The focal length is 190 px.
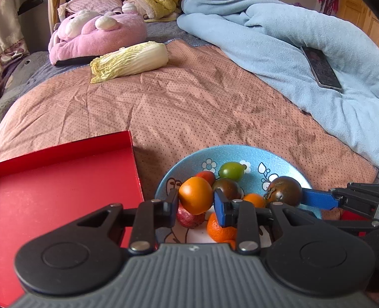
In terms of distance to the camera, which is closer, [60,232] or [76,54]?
[60,232]

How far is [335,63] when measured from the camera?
14.33 inches

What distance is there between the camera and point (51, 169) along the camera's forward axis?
0.773ft

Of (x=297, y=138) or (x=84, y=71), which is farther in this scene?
(x=84, y=71)

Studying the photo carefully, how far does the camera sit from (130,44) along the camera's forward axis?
47.6 centimetres

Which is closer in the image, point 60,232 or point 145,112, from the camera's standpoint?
point 60,232

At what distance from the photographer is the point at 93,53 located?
438 mm

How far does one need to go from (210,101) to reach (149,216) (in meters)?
0.310

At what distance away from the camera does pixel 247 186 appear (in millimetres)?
245

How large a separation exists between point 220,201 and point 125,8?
0.749m

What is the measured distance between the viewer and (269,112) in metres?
0.356

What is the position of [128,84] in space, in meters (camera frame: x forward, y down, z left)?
(0.378, -0.154, 0.138)

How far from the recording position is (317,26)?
0.312 metres

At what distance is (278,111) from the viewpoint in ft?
1.193

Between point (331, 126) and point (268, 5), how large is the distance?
43.5cm

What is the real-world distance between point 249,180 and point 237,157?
0.038 m

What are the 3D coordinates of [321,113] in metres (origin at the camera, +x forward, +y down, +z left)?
(0.307, -0.082, -0.274)

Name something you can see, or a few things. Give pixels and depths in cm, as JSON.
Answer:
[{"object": "green tomato", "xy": [231, 170], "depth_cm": 23.2}, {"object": "phone", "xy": [320, 67], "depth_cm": 35.3}, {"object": "orange tomato", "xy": [196, 197], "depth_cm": 13.9}, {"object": "napa cabbage", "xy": [130, 61], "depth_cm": 39.4}, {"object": "red tray", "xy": [62, 179], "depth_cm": 22.8}, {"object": "pink plush toy", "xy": [97, 34], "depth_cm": 41.7}]
